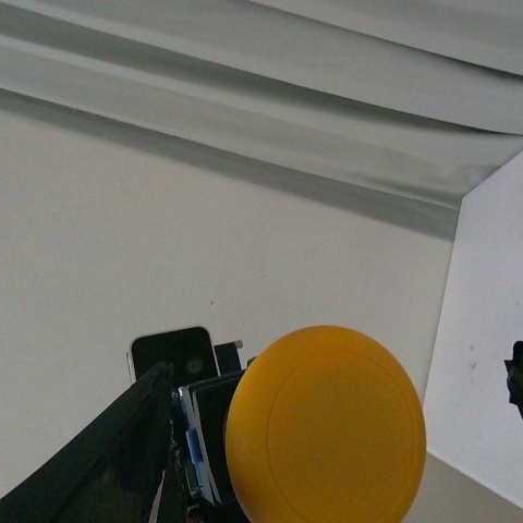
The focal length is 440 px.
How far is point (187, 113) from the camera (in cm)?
66.8
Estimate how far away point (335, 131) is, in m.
0.648
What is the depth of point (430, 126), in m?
0.598
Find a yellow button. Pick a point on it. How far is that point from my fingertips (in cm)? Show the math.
Where the fingertips would meet: pixel (322, 364), depth: about 10.0 cm
Yellow button: pixel (325, 436), depth: about 7.5 cm
Ahead = object depth - fingertip depth = 7.5 - 10.0 = -2.5 cm
Right of the fingertips: about -0.1 cm
Down from the fingertips: about 0.7 cm
Total distance = sqrt(ahead^2 + right^2 + down^2) = sqrt((-2.5)^2 + (-0.1)^2 + 0.7^2) = 2.6 cm
